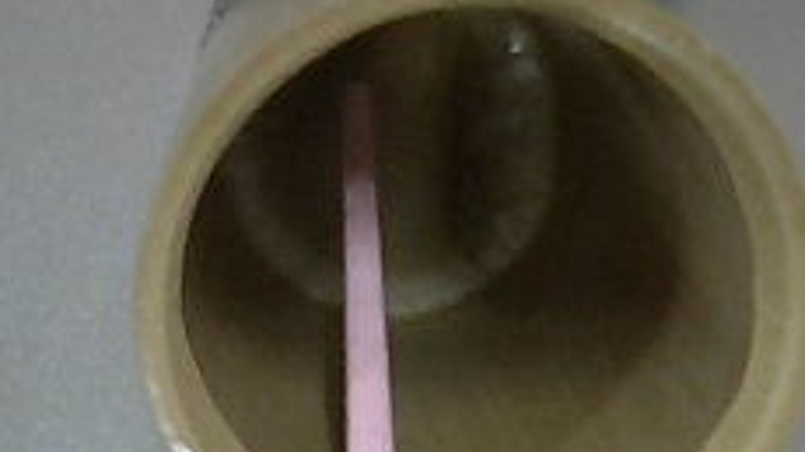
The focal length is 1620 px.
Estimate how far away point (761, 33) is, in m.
0.306
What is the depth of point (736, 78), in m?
0.180
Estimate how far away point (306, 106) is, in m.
0.304
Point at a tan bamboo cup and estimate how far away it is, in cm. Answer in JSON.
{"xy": [600, 229], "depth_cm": 27.6}
